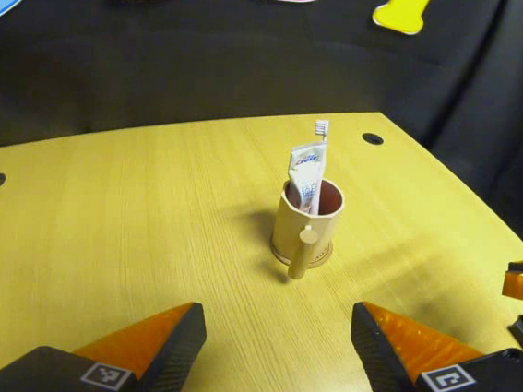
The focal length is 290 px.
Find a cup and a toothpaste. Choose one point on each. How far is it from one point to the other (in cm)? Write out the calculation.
Cup: at (302, 252), depth ≈ 30.5 cm
Toothpaste: at (305, 169), depth ≈ 32.1 cm
Difference across the image ≈ 10.1 cm
Depth difference = 32.1 − 30.5 = 1.6 cm
Distance = √(difference across the image² + depth difference²) = √(10.1² + 1.6²) = 10.2 cm
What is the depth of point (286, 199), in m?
0.33
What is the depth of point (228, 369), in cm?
26.2
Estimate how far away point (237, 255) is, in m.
0.39
